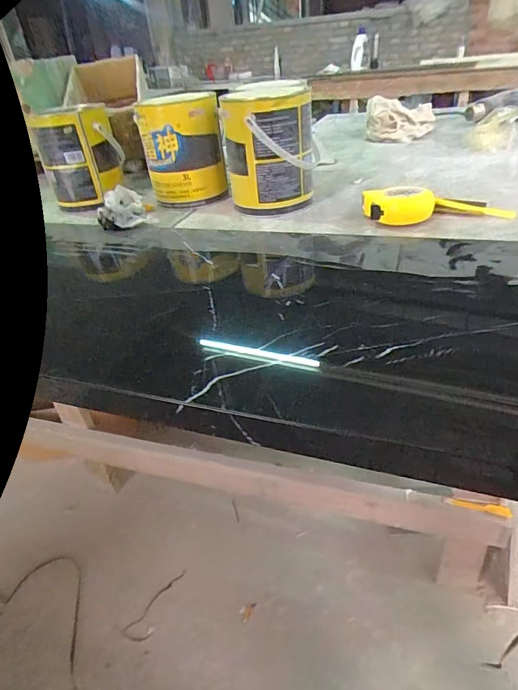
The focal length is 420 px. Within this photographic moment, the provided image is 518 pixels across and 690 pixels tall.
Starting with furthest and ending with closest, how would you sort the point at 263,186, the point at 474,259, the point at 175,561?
the point at 175,561 > the point at 263,186 > the point at 474,259

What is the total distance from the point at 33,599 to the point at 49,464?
415 mm

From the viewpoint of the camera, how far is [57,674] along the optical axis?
93.3cm

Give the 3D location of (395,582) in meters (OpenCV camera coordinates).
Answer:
(0.330, 0.574, 1.010)

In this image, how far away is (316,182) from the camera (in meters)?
0.788

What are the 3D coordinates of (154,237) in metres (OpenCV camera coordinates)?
(-0.158, -0.164, 0.637)

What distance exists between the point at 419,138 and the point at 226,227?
666 millimetres

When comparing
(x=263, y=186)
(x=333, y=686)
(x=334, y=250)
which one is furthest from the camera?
(x=333, y=686)

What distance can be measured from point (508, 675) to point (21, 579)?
3.777ft

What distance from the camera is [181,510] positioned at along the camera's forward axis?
119.0cm

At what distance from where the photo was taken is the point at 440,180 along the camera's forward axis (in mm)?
764

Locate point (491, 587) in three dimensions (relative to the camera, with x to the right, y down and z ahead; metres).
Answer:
(0.536, 0.560, 0.965)

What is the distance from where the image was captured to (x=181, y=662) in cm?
92.5

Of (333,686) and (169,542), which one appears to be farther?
(169,542)

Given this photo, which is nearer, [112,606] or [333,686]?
[333,686]

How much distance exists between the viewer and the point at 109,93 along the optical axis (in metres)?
0.987

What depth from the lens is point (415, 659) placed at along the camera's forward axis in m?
0.895

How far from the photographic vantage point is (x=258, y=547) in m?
1.095

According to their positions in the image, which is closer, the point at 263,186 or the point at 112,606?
the point at 263,186

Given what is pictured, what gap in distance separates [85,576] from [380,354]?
1111 mm

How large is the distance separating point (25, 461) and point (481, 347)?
142.1cm

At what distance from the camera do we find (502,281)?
1.460 ft

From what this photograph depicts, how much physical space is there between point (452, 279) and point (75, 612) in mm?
1149
